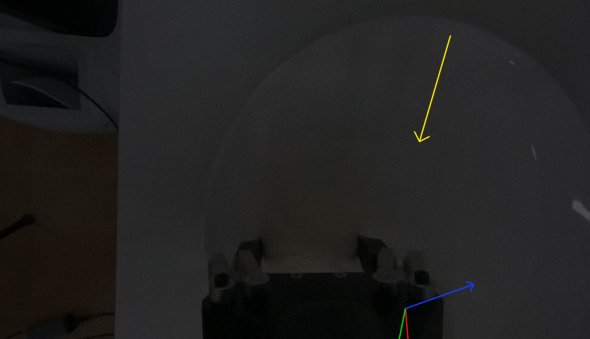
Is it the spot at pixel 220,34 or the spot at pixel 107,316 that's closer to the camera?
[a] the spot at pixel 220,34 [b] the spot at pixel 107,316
a

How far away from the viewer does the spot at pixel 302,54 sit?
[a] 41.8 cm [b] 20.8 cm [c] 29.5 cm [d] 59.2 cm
b

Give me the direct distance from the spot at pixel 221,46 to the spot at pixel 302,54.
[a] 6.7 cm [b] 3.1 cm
a

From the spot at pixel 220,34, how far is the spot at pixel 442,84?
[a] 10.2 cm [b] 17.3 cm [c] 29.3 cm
b

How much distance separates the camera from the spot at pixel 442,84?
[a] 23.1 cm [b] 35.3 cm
a

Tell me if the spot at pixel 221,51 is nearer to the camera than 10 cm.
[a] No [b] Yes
a

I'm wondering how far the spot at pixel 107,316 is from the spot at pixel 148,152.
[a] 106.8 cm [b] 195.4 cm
a

